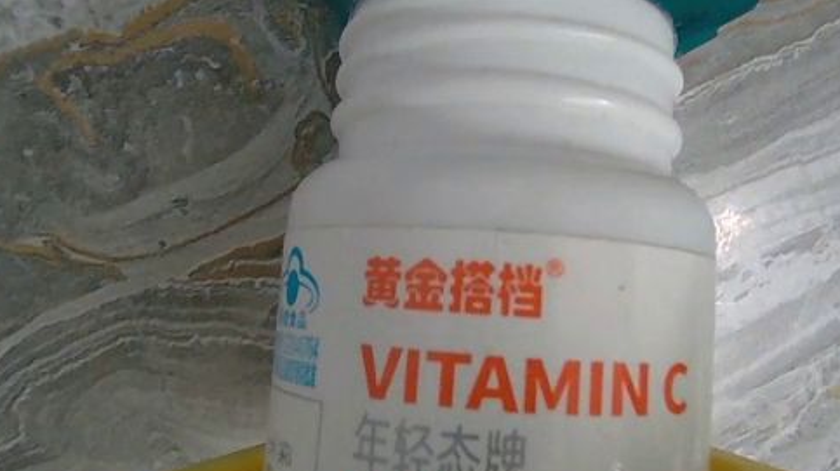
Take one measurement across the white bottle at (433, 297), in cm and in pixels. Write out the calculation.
Real size ≈ 4.3 cm
Endpoints: (278, 295), (713, 301)
Size in the image = √((713 - 278)² + (301 - 295)²) = 435 px
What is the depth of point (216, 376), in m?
0.110
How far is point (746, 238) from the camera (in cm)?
13.1
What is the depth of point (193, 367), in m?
0.109
